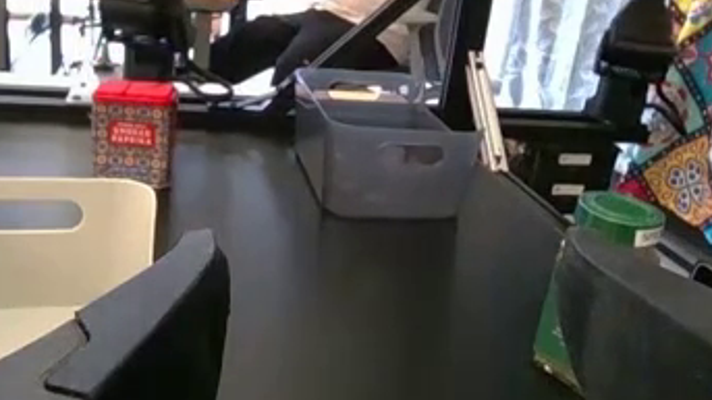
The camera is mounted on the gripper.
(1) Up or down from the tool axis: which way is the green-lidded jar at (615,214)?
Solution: down
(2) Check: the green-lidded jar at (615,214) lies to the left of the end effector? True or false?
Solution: false
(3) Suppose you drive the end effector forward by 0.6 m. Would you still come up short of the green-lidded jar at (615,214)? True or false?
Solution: false
